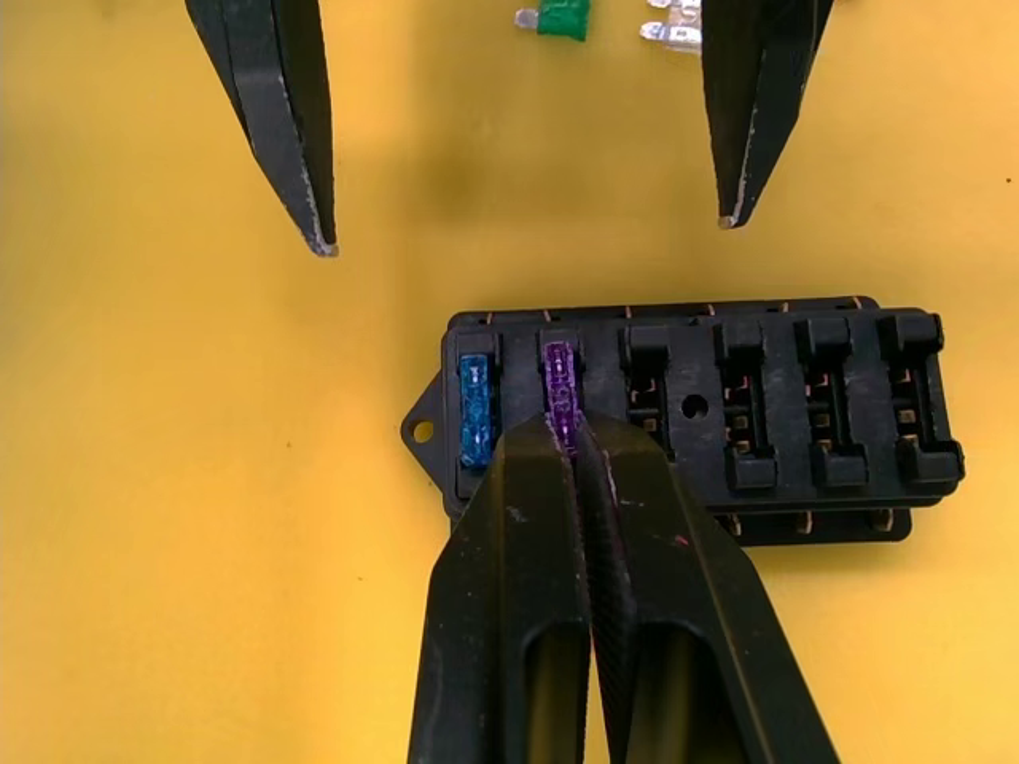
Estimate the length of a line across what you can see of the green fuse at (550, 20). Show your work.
True span ≈ 1.8 cm
Edge pixels: (515, 20), (588, 20)
Span in pixels = 588 − 515 = 73 px
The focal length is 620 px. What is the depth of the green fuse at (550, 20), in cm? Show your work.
Depth = focal length × true span ÷ span in pixels = 620 × 1.8 ÷ 73 = 15.3 cm
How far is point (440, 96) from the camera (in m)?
0.149
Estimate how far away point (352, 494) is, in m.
0.132
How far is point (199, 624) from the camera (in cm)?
12.8
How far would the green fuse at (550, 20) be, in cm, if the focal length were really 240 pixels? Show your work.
Depth = focal length × true span ÷ span in pixels = 240 × 1.8 ÷ 73 = 5.9 cm
